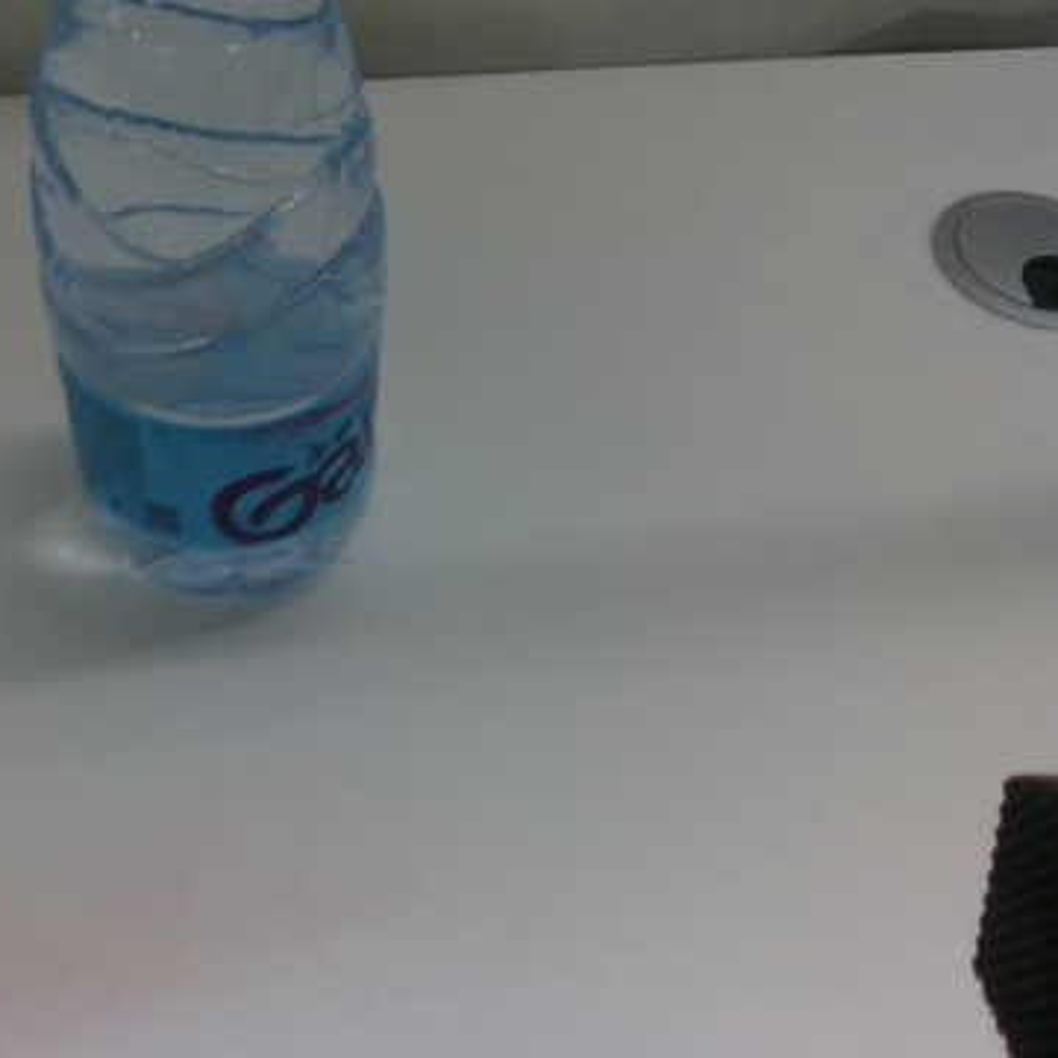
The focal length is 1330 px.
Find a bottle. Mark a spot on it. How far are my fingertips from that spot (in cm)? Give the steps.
Where the fingertips would meet: pixel (462, 885), depth ~ 11.9 cm
Bottle: pixel (183, 333), depth ~ 23.6 cm
Forward = object depth - fingertip depth = 23.6 - 11.9 = 11.7 cm
Right of the fingertips ~ -4.3 cm
Down from the fingertips ~ -6.7 cm
Distance = sqrt(forward**2 + right**2 + down**2) = sqrt(11.7**2 + (-4.3)**2 + (-6.7)**2) = 14.2 cm
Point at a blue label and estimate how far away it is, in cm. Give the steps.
Position in the image: (216, 486)
Opposite edges: (80, 459), (371, 459)
Apparent span = 371 - 80 = 291 px
Real span ~ 6.1 cm
Depth = focal length * real span / apparent span = 1330 * 6.1 / 291 = 27.9 cm
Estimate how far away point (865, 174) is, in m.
0.399
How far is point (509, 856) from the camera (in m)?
0.264
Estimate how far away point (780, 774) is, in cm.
27.8
